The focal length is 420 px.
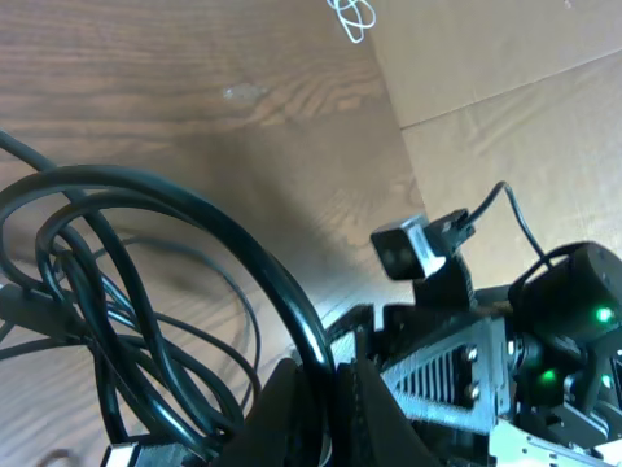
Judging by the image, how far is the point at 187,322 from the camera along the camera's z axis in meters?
0.37

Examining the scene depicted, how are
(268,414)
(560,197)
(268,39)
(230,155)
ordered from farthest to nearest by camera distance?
1. (560,197)
2. (268,39)
3. (230,155)
4. (268,414)

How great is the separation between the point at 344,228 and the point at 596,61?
0.58m

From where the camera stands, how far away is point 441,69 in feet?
2.86

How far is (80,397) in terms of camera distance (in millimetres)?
291

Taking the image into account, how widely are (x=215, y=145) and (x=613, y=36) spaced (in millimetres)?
746

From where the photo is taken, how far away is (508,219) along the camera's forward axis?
2.985 feet

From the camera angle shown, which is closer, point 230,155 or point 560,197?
point 230,155

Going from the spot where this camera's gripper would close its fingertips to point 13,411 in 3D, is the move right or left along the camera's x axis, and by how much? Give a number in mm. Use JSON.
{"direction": "left", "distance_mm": 182}

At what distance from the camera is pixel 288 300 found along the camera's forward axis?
0.09 m

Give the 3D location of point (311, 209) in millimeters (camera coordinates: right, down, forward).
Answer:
(2, -33, 576)

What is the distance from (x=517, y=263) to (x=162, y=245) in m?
0.82

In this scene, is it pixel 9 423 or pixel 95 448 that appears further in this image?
pixel 95 448

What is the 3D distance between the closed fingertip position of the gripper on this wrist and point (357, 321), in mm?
208

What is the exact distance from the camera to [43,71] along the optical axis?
31.7 cm

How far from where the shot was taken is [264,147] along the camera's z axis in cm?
51.9

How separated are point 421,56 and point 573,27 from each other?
0.924ft

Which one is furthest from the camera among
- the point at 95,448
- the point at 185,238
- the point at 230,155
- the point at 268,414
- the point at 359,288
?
the point at 359,288

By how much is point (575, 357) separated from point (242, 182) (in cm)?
35.2

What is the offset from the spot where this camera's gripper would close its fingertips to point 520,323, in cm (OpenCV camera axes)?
(13.5, 2.6, 17.6)

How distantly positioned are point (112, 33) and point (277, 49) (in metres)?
0.27

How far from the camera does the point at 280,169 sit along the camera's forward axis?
1.767 feet

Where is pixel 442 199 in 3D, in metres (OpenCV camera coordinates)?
(0.305, -0.080, 0.962)

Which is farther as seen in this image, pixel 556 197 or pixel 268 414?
pixel 556 197

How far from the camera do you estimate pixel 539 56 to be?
30.84 inches

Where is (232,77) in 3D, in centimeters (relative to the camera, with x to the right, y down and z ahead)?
(-9.1, -18.3, 49.6)

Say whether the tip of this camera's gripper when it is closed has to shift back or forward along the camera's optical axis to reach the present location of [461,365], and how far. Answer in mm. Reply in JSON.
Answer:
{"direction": "forward", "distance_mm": 119}
